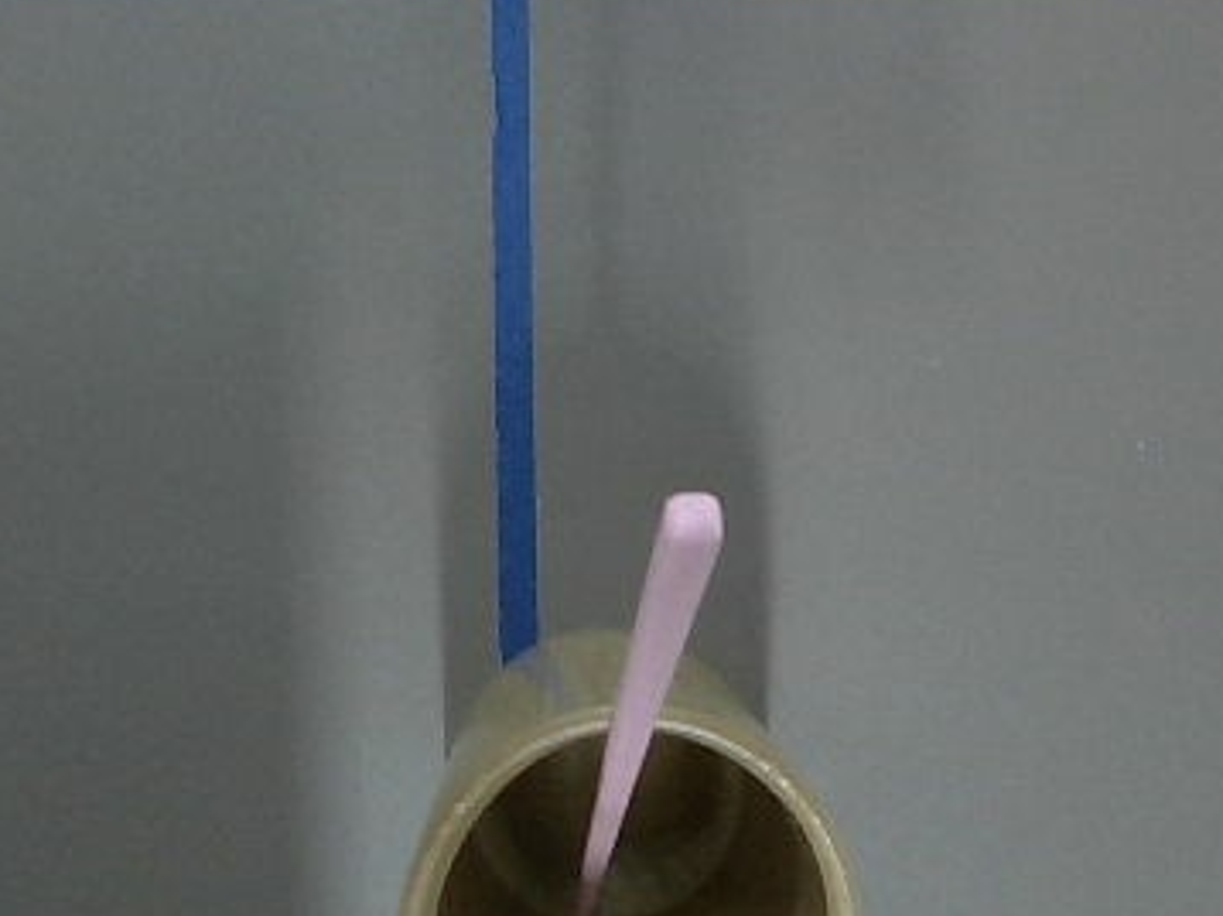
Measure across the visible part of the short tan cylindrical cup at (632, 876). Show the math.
Physical span ≈ 7.6 cm
Edge pixels: (411, 876), (848, 876)
Span in pixels = 848 - 411 = 437 px
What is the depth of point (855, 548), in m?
0.412
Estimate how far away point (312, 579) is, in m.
0.407
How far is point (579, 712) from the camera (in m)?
0.288
